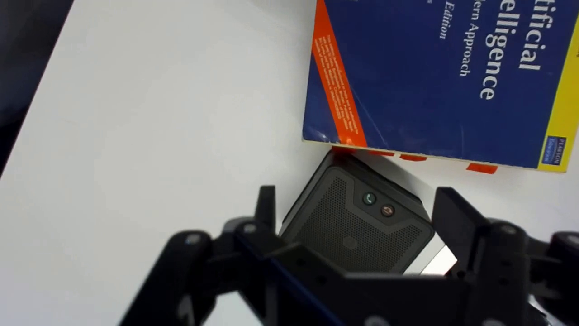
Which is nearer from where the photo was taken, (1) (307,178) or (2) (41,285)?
(1) (307,178)

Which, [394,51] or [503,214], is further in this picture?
[503,214]

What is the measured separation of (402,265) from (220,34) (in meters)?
0.308

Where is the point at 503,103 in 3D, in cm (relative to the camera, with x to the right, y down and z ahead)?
(19.4, -5.7, 30.7)

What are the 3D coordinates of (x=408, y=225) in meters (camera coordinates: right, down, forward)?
(0.112, 0.060, 0.322)

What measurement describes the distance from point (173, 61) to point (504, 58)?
13.23 inches

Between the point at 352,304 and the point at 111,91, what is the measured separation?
413 millimetres

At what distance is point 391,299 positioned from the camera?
8.7 centimetres

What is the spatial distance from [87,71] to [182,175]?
6.50 inches

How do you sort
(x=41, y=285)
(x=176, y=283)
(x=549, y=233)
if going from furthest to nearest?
(x=41, y=285) → (x=549, y=233) → (x=176, y=283)

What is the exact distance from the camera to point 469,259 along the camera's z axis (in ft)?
0.429

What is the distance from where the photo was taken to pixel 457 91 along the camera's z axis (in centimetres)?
31.1

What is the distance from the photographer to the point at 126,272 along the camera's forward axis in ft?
1.504

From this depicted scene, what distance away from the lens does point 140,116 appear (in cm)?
39.9

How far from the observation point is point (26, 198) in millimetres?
452

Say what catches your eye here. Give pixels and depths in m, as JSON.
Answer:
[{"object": "red phone button", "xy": [387, 210], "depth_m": 0.322}, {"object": "blue book", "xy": [429, 90], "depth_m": 0.315}, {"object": "green phone button", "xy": [369, 198], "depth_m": 0.323}]

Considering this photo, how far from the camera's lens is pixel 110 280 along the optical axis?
46.6cm

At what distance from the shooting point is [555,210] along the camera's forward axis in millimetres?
368
